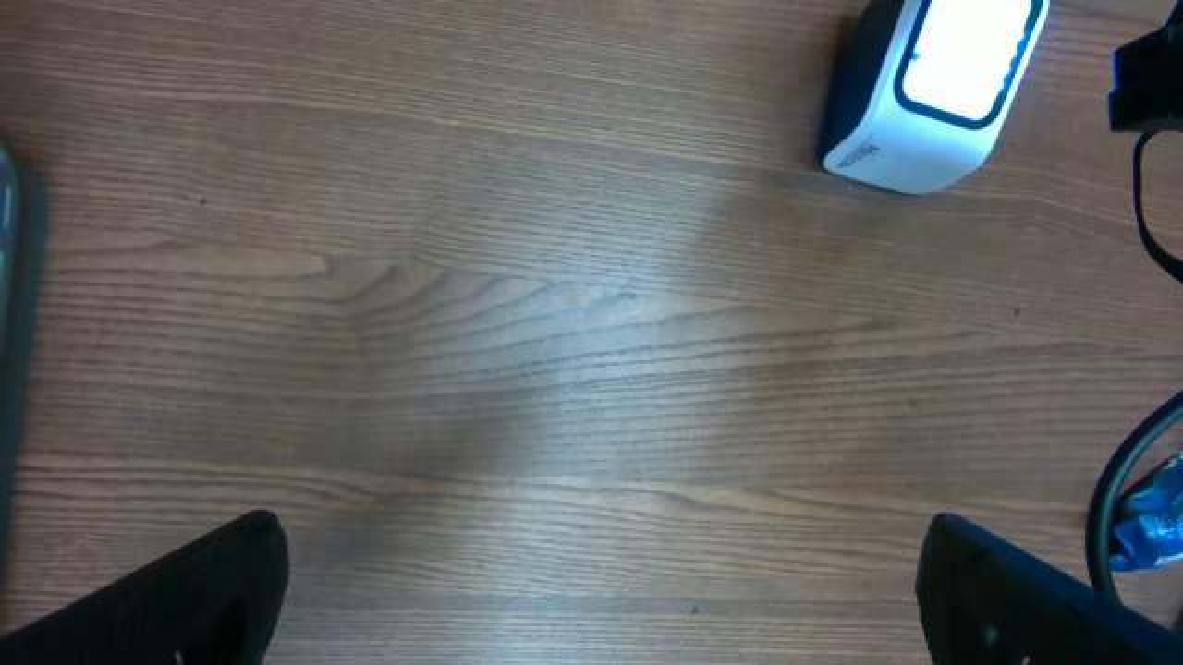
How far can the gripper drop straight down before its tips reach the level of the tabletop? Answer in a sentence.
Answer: To bring its tips level with the tabletop, the hand must descend 27.5cm.
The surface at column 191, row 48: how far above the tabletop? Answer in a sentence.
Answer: Relative to the tabletop, the height of the surface at column 191, row 48 is 0.0cm.
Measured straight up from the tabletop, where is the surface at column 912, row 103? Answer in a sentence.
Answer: Relative to the tabletop, the height of the surface at column 912, row 103 is 6.8cm.
